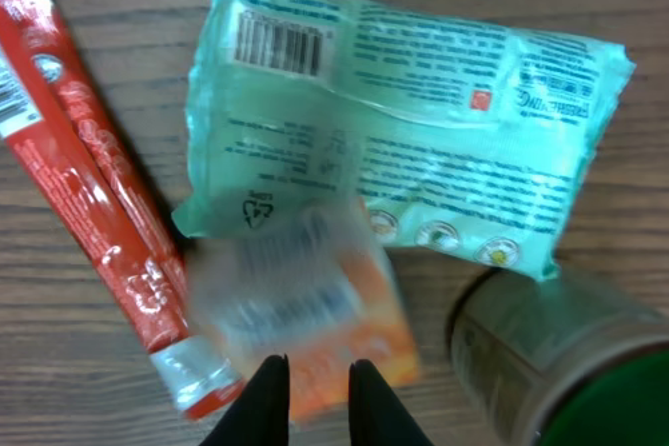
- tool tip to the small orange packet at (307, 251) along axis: 3.3 centimetres
